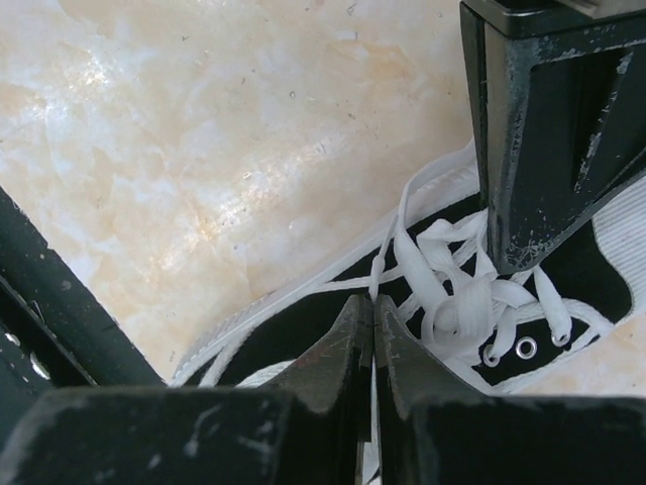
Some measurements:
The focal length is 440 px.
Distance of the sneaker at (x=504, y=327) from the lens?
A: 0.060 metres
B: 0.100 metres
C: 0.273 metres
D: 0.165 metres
D
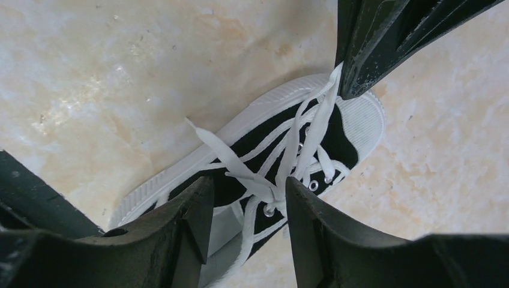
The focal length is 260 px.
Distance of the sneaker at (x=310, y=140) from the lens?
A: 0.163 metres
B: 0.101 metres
A
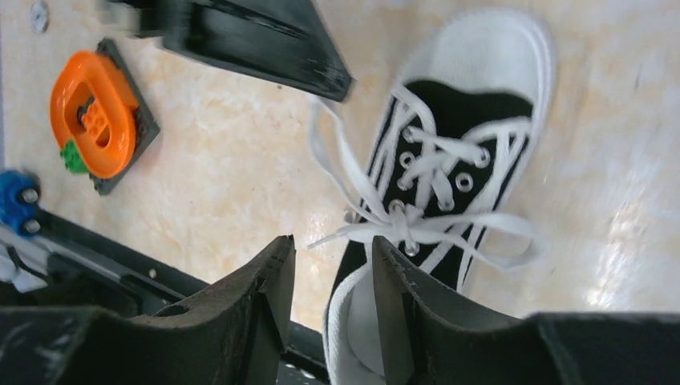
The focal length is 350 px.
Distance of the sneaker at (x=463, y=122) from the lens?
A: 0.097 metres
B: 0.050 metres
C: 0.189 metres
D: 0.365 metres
C
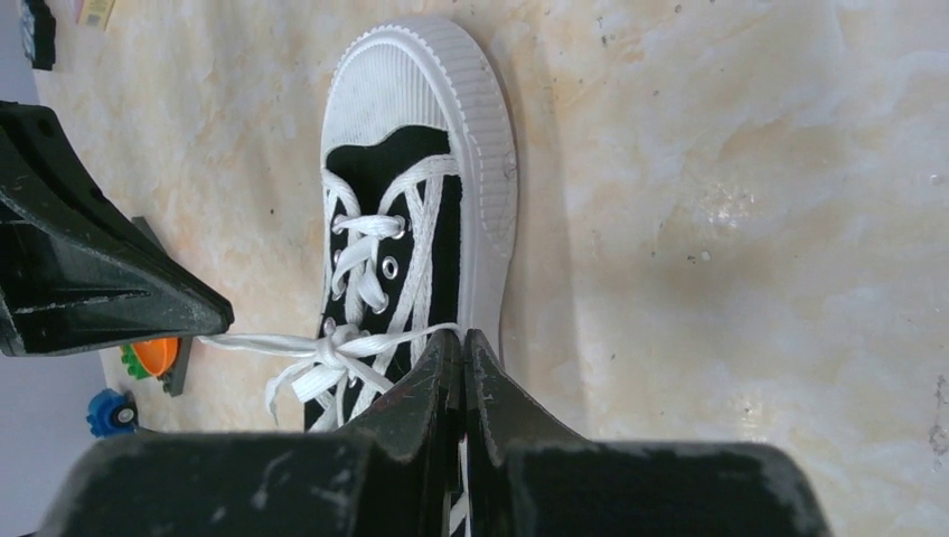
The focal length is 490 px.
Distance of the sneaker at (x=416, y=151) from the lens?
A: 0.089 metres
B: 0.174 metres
B
